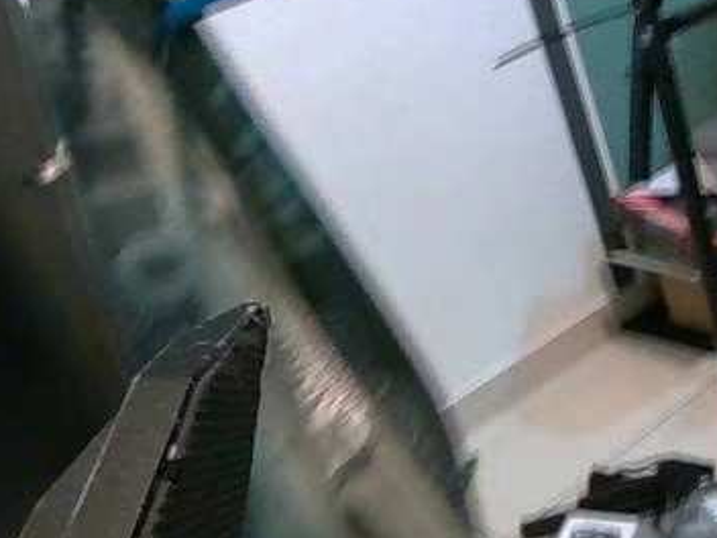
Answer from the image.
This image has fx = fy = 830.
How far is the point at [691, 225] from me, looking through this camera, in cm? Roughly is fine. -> 69 cm
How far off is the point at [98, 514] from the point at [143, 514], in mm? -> 4 mm
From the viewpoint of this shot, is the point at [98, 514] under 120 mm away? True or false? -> True
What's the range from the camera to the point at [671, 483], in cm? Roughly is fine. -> 125 cm
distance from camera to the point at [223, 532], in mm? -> 88 mm
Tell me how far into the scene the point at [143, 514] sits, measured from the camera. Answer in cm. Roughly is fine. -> 8 cm
